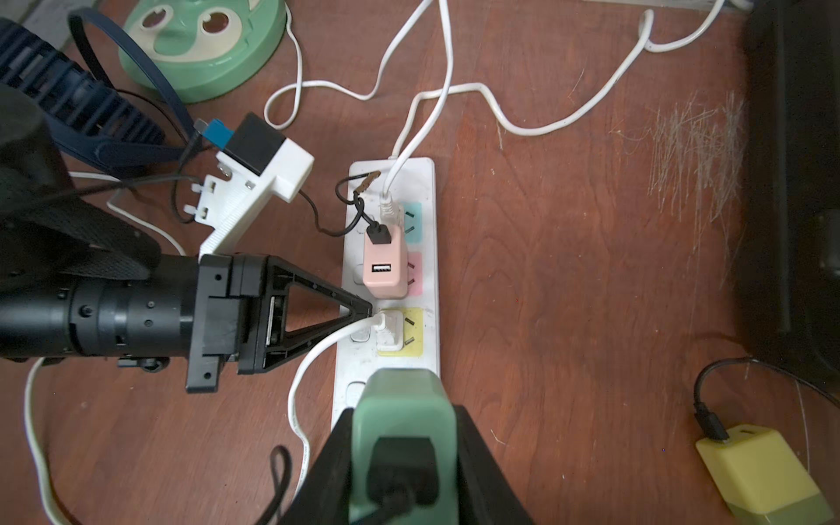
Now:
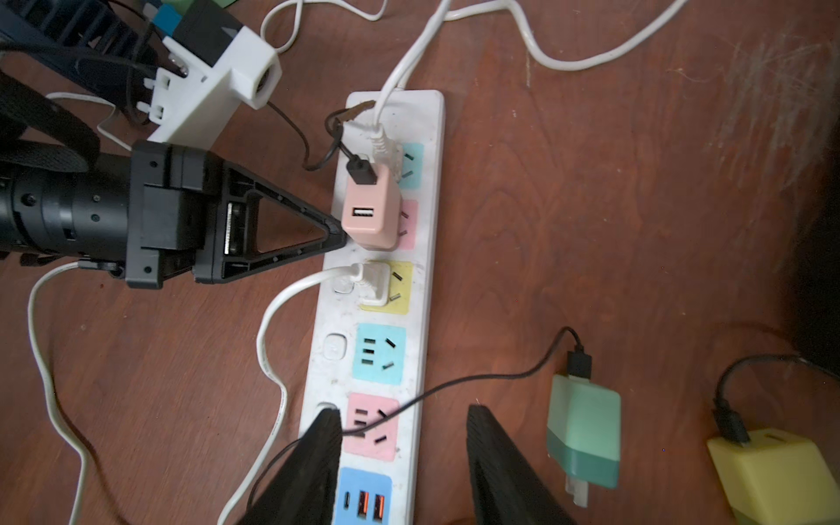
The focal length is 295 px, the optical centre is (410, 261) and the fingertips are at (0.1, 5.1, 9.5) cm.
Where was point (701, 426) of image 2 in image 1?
[688, 430]
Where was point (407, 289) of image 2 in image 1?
[420, 332]
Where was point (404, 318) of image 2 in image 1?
[420, 359]
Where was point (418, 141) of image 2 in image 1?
[416, 200]
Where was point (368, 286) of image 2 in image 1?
[388, 333]
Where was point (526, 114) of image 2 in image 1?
[503, 171]
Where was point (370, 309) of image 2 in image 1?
[387, 354]
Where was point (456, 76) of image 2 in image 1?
[440, 143]
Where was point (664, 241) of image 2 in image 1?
[630, 270]
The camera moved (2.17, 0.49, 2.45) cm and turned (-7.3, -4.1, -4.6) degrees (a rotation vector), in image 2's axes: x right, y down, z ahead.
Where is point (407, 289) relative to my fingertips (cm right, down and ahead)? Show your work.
Match in image 1: (420, 332)
Lens distortion: small
With the camera's turn undone = (420, 332) rotated by (7.3, 4.1, 4.6) degrees = (437, 295)
Disparity in x = 437 − 407 = 30 px
Pixels from centre = 437 − 410 = 27 px
Depth = (focal length × move right − pixels from centre × move ahead) / disparity = (295 × 2.17 − 27 × 2.45) / 30 = (640.15 − 66.15) / 30 = 574 / 30 = 19.1 cm
Right of the camera = (x − centre x) × depth / focal length = (407 − 410) × 19.1 / 295 = -0.2 cm
Down from the camera = (y − centre y) × depth / focal length = (289 − 261) × 19.1 / 295 = 1.8 cm
From the fingertips = (right, down, depth) − fingertips = (-0.2, 1.8, 19.1) − (0.1, 5.1, 9.5) = (-0.3, -3.3, 9.6) cm
Would the fingertips close on that exact spot? no
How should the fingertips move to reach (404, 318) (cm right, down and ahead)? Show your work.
Match in image 1: (420, 359)
Lens distortion: small
With the camera's turn undone = (420, 359) rotated by (7.3, 4.1, 4.6) degrees = (434, 320)
Disparity in x = 434 − 404 = 30 px
Pixels from centre = 434 − 410 = 24 px
Depth = (focal length × move right − pixels from centre × move ahead) / disparity = (295 × 2.17 − 24 × 2.45) / 30 = (640.15 − 58.8) / 30 = 581.35 / 30 = 19.4 cm
Right of the camera ≈ -0.4 cm
Down from the camera ≈ 3.5 cm
From the fingertips = (right, down, depth) − fingertips = (-0.4, 3.5, 19.4) − (0.1, 5.1, 9.5) = (-0.5, -1.6, 9.9) cm
Would the fingertips close on that exact spot? no
